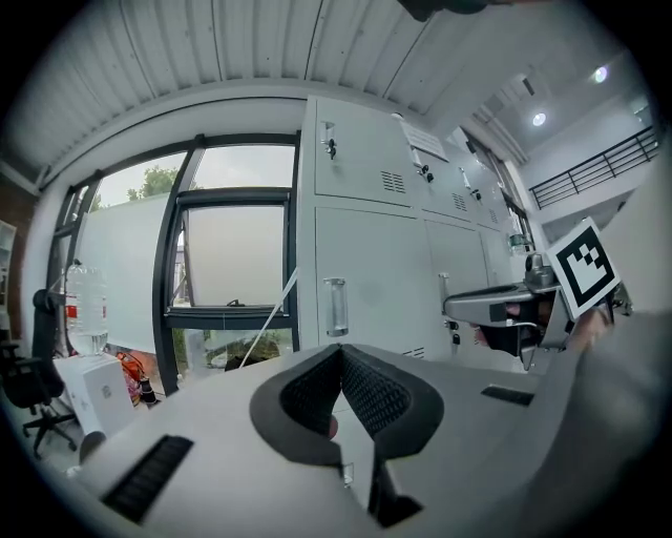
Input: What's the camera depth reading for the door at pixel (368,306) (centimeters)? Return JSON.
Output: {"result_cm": 29.9}
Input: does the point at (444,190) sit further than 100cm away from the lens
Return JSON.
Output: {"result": false}
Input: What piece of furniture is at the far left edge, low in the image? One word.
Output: Chair
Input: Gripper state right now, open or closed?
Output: The gripper looks closed, with its two black fingers meeting at the tips.
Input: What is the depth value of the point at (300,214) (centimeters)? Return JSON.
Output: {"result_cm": 29.7}
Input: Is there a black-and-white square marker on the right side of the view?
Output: Yes, a black-and-white square marker is visible on the right.
